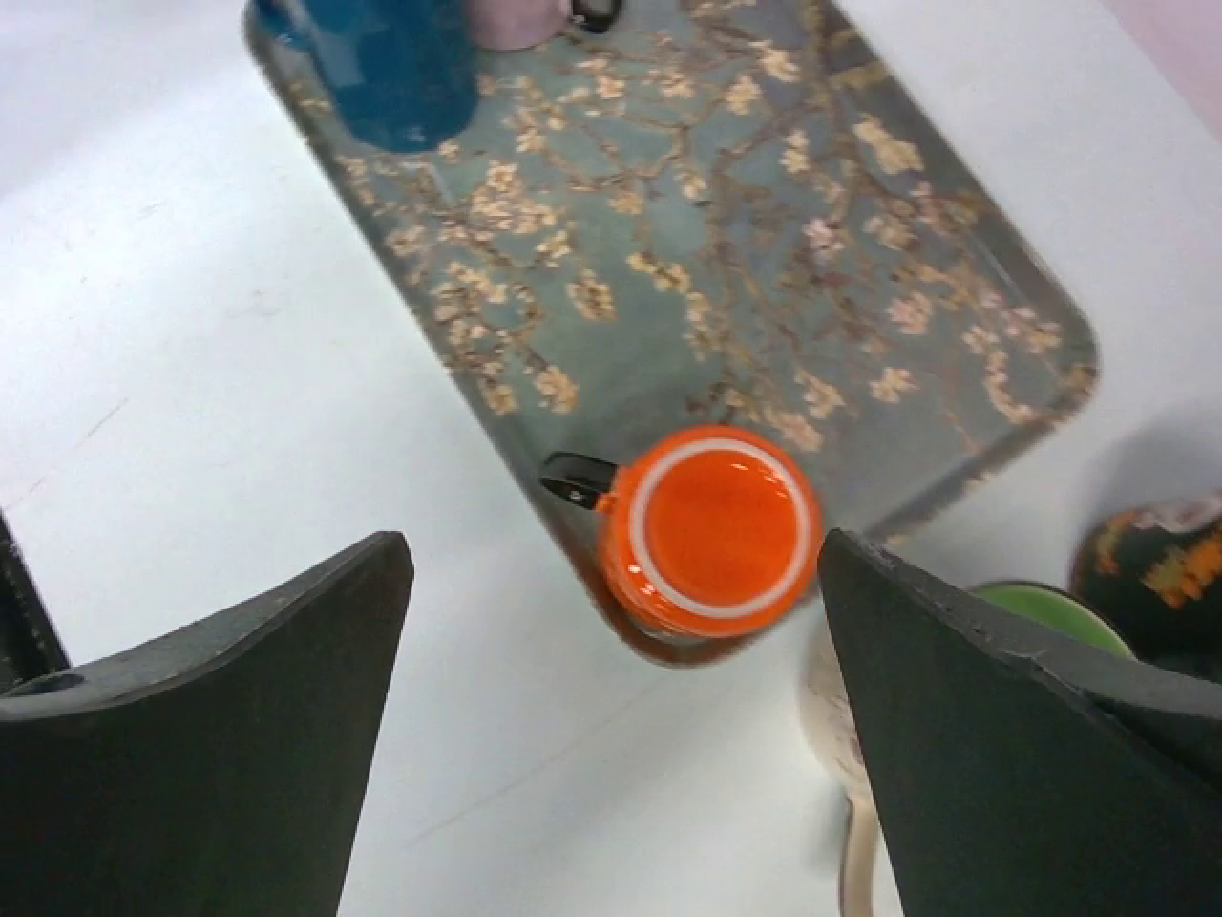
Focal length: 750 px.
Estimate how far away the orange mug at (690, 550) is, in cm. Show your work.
True span ~ 7.9 cm
Endpoints: (669, 436), (706, 637)
Span in pixels = sqrt((706 - 669)**2 + (637 - 436)**2) = 204 px
Depth = focal length * true span / span in pixels = 750 * 7.9 / 204 = 29.0 cm
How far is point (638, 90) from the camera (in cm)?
42.7
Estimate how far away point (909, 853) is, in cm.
10.8
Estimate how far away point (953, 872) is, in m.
0.094
